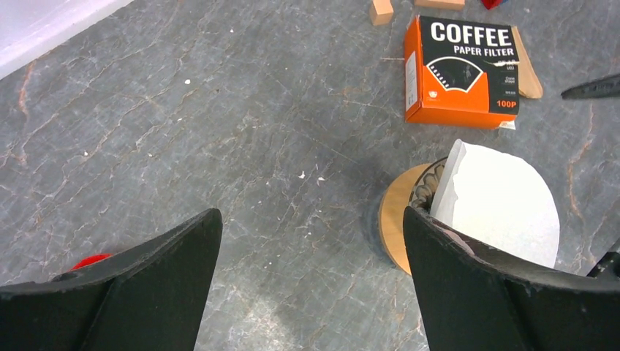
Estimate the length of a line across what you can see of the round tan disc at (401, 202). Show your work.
Real span ≈ 8.8 cm
Edge pixels: (391, 258), (407, 170)
Span in the image = √((407 - 391)² + (258 - 170)²) = 89 px
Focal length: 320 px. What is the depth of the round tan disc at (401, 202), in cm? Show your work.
Depth = focal length × real span / span in the image = 320 × 8.8 / 89 = 31.6 cm
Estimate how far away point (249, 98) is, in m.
0.432
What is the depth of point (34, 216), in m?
0.379
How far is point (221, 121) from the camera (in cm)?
42.2
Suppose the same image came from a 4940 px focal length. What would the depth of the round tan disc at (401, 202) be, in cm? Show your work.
Depth = focal length × real span / span in the image = 4940 × 8.8 / 89 = 488.4 cm
